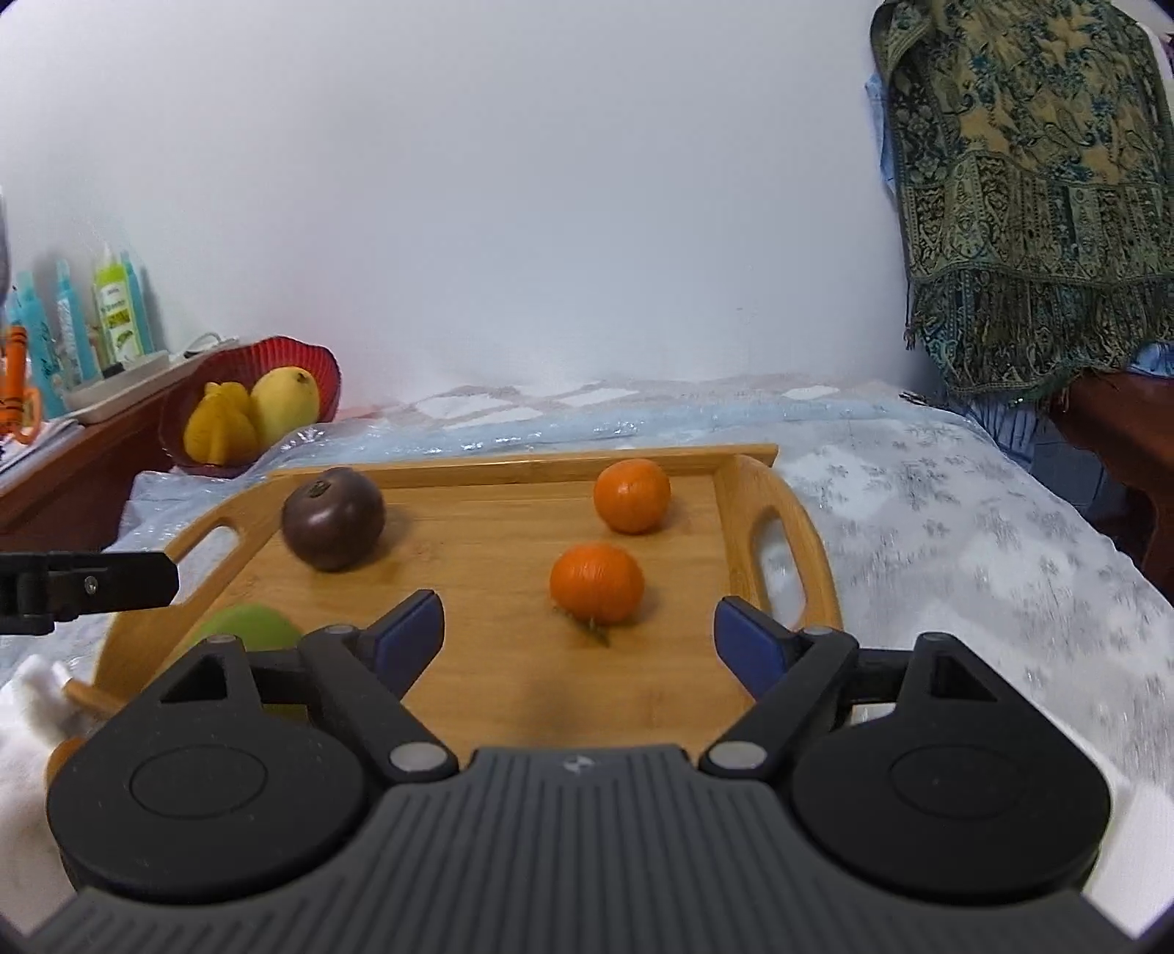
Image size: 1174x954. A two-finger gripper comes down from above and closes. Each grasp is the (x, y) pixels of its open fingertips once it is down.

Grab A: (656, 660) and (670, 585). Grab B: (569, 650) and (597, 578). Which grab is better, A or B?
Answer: B

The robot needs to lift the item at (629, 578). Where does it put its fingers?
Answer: [[532, 604], [668, 611]]

